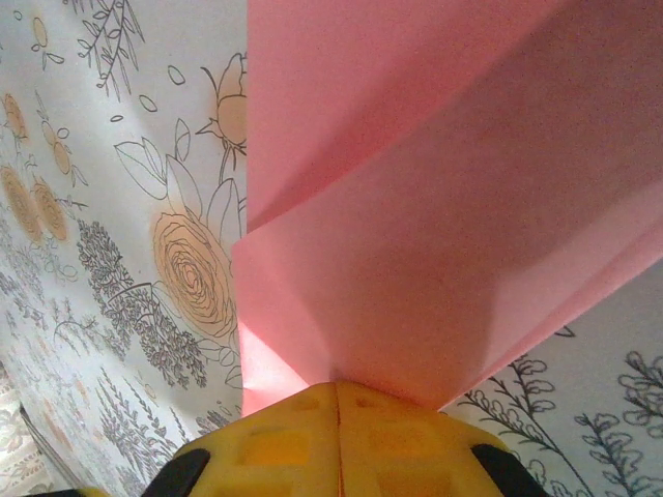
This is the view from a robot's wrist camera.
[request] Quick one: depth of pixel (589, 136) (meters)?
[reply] It's roughly 0.046m from the lens.
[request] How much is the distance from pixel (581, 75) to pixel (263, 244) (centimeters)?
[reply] It's about 6.4cm.
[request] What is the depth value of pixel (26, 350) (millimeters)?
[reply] I'd estimate 351mm.
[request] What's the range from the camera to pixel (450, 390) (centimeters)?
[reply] Roughly 7.2cm.
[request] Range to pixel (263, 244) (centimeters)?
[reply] Around 8.8cm.
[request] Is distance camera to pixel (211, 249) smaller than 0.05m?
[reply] no
